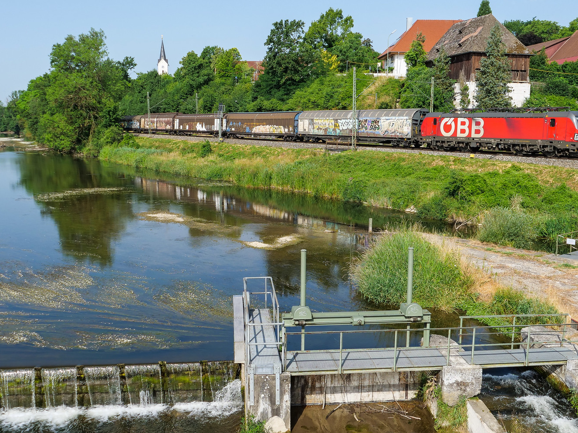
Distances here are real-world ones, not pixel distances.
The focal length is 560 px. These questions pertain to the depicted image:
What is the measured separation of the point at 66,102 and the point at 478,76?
53.4m

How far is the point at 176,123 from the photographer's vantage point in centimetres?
7380

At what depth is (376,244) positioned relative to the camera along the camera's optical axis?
22894mm

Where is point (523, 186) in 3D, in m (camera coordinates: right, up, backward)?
(13.79, 1.77, -33.36)

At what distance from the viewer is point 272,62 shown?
261 ft

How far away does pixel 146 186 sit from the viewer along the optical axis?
161 feet

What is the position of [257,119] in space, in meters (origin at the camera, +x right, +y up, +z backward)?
(-3.41, 10.33, -60.15)

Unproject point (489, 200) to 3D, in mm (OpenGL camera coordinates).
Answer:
(11635, 908, -32809)

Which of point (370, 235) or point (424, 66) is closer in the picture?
point (370, 235)

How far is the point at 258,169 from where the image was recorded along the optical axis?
48801 mm

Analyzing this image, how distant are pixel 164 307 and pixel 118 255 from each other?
7659mm

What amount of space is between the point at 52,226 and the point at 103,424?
22079mm

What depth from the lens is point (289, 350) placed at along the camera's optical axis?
16158mm

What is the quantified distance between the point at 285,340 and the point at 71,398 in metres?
5.73

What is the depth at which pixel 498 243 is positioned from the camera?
26.5 m

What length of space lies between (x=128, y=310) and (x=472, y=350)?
1183cm

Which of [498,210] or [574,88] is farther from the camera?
[574,88]

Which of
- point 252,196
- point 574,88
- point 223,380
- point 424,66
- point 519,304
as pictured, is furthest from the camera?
point 424,66

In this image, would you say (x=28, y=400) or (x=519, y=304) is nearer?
(x=28, y=400)

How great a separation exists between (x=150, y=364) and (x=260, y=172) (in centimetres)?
3459

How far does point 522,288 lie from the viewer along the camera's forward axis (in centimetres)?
1904

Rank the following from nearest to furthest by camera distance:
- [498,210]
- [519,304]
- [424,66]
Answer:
[519,304], [498,210], [424,66]

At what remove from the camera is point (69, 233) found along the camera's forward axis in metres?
30.7
